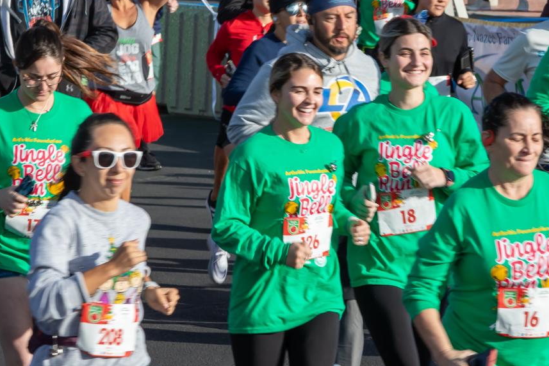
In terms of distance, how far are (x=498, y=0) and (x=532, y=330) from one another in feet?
51.1

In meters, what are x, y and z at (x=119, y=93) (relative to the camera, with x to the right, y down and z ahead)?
(-0.84, -0.48, 9.63)

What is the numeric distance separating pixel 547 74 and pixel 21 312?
2435 mm

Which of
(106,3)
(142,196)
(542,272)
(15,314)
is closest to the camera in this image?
(542,272)

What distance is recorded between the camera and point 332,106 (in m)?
7.68

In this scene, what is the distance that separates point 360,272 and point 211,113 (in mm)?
9271

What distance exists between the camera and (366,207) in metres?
6.55

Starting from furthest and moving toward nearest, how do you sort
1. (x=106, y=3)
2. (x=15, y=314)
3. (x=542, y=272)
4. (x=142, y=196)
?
(x=142, y=196) → (x=106, y=3) → (x=15, y=314) → (x=542, y=272)

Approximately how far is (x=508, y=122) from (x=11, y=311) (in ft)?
6.81

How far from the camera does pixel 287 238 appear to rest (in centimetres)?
623

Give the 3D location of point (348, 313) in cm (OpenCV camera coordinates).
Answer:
(31, 55, 747)

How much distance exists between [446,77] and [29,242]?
3769 millimetres

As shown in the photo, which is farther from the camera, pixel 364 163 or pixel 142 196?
pixel 142 196

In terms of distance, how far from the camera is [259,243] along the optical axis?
6082 mm

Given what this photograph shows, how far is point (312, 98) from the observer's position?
6.29 metres

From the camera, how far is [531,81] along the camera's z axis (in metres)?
7.55

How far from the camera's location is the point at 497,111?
18.3 feet

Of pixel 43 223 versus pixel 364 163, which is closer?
pixel 43 223

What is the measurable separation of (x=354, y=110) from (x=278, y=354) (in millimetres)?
1147

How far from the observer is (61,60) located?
6791 millimetres

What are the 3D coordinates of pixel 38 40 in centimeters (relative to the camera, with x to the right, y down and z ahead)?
(-89, -54, 673)

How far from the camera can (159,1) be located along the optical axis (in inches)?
474

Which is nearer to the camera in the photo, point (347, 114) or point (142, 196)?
point (347, 114)
